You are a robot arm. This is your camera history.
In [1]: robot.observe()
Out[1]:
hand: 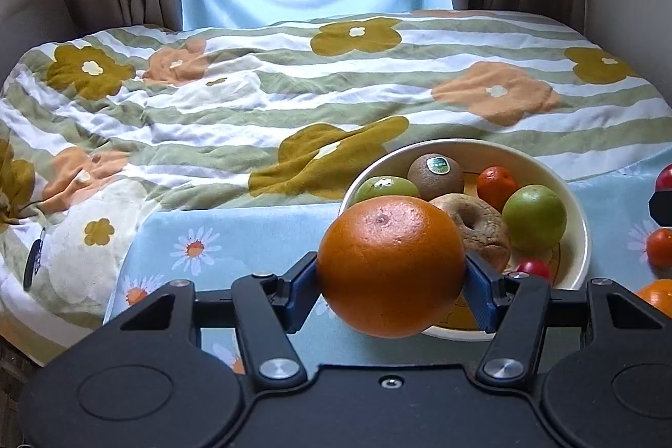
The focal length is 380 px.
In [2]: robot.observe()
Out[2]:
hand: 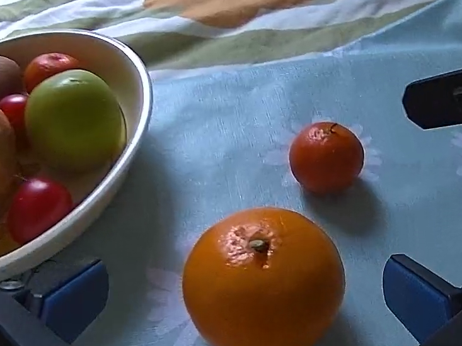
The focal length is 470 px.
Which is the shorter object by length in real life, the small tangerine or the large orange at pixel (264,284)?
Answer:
the small tangerine
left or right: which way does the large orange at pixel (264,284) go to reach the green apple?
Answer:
left
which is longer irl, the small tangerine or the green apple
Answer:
the green apple
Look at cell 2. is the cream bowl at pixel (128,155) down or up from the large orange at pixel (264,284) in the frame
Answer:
up
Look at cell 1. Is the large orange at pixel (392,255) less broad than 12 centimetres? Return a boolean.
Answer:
true
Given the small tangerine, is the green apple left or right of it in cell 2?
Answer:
left
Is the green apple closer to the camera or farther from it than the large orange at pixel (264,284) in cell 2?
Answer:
farther
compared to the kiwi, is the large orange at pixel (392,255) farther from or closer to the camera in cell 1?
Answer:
closer
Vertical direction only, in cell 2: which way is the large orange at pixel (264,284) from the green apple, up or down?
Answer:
down
